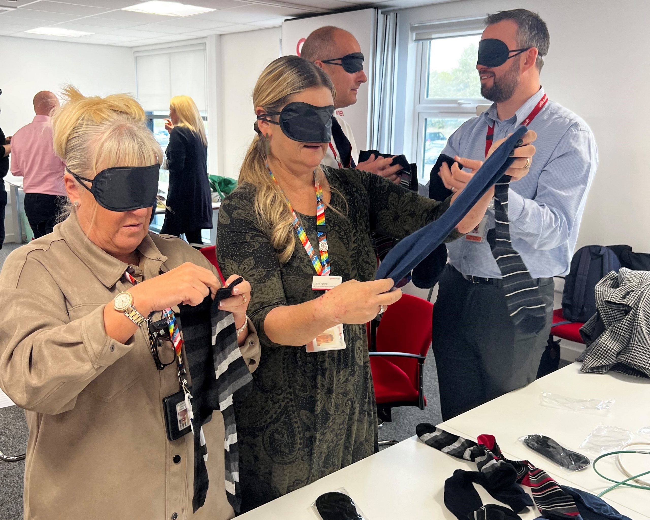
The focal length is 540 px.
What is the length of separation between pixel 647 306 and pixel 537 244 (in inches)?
23.9

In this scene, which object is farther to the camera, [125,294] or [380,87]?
[380,87]

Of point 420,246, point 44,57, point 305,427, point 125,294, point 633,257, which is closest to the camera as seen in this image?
point 125,294

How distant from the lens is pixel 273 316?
138 centimetres

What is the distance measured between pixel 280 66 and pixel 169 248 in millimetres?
612

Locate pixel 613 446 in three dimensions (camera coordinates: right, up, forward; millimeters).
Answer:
(875, -567, 1648)

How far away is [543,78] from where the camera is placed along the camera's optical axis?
450 centimetres

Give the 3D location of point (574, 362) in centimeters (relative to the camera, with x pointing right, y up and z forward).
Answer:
(106, -43, 229)

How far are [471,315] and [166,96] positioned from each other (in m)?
9.11

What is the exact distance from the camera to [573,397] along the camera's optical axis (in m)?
1.97

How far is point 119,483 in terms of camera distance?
4.11 feet

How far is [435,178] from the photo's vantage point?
2.02 meters

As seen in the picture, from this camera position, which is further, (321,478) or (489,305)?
(489,305)

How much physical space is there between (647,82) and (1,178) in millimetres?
5888

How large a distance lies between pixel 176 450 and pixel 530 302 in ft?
4.40

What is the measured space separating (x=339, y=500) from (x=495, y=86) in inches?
66.0

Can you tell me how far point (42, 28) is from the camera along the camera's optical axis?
27.0 ft

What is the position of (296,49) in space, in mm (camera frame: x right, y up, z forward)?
(-320, 2398, 6199)

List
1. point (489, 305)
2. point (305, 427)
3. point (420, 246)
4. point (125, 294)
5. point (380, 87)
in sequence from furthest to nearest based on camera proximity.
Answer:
point (380, 87), point (489, 305), point (305, 427), point (420, 246), point (125, 294)

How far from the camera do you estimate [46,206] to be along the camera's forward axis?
219 inches

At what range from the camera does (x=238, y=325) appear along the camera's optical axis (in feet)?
4.56

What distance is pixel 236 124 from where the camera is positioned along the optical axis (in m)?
8.45
